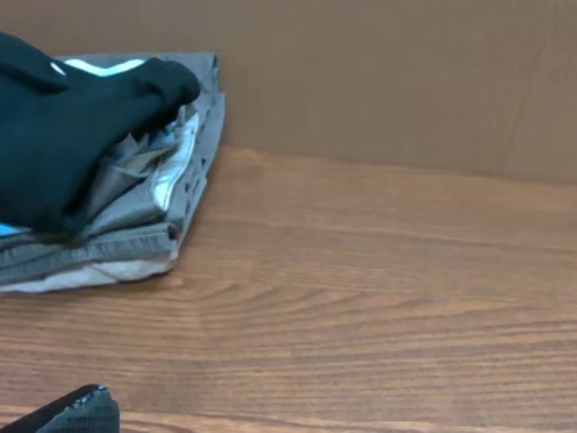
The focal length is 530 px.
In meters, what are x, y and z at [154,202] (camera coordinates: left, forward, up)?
(0.086, 0.370, 0.009)

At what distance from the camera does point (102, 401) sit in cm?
9.7

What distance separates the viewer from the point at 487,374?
331 millimetres

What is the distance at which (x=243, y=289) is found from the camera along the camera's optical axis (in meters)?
0.40

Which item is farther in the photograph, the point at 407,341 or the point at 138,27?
the point at 138,27

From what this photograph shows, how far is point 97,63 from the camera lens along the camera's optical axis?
1.816 ft

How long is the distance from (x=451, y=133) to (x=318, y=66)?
0.17 metres

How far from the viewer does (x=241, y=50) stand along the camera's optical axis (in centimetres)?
56.4

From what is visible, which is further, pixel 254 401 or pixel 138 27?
pixel 138 27

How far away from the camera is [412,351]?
347mm

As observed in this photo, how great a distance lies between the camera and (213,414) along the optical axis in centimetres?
30.1

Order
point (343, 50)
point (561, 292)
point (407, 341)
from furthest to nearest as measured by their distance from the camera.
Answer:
point (343, 50)
point (561, 292)
point (407, 341)

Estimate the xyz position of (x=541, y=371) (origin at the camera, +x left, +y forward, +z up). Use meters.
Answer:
(-0.170, 0.334, -0.105)

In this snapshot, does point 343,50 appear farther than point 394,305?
Yes

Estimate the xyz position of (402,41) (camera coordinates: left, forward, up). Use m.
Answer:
(-0.118, 0.543, 0.181)

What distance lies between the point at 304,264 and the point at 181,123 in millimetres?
160

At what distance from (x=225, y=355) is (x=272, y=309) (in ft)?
0.18

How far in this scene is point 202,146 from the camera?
1.666 ft

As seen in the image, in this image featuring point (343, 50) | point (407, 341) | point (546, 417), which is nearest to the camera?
point (546, 417)

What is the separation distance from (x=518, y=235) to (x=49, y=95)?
0.41m

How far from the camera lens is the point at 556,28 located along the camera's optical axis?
51.9 cm

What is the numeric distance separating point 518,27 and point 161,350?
0.46 meters

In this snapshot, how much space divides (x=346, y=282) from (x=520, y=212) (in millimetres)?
241
